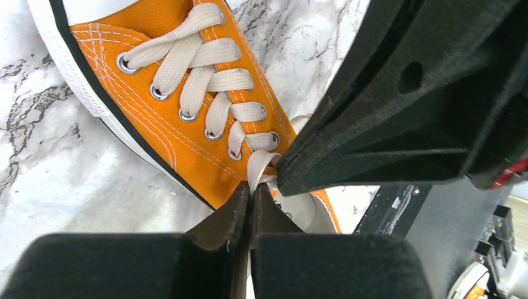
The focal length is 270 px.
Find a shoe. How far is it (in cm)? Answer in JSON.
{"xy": [154, 59], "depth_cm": 11.5}
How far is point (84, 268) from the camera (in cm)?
3.1
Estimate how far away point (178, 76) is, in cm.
12.2
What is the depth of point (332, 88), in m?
0.107
